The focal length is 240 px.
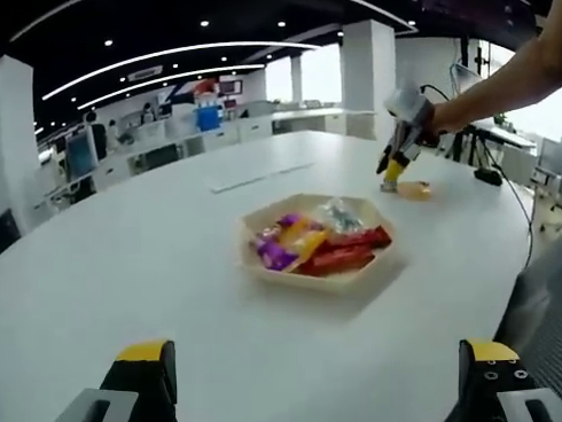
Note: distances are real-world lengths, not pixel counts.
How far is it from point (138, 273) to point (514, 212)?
73.3cm

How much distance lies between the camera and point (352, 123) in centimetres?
386.9

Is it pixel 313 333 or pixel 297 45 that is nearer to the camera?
pixel 313 333

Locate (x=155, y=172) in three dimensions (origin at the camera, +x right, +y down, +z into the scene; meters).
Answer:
(-0.537, -0.174, 0.927)

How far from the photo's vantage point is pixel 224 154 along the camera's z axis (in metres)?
1.004

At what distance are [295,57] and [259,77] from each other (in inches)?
46.92

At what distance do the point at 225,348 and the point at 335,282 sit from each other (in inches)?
4.94

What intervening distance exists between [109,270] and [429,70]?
5338 millimetres

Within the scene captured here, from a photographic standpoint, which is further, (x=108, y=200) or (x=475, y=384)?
(x=108, y=200)

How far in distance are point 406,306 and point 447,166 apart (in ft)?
2.079

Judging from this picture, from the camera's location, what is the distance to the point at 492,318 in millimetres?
162

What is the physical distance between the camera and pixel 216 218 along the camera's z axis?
1.457 ft

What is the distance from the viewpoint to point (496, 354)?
5.8 cm

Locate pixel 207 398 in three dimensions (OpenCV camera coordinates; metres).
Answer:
(-0.068, 0.148, 0.148)

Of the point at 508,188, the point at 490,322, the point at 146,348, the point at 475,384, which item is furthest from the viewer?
the point at 508,188

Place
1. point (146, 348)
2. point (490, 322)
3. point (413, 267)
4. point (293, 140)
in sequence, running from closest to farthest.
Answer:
point (146, 348)
point (490, 322)
point (413, 267)
point (293, 140)

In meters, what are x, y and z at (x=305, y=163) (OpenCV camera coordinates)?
(0.071, -0.143, 0.714)

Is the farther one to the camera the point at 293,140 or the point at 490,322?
the point at 293,140

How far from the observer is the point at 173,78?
5790 mm

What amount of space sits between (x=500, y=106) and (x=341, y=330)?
48.9cm

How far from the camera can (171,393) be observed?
6.9cm

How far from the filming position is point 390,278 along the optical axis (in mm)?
251

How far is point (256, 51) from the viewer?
5.753m
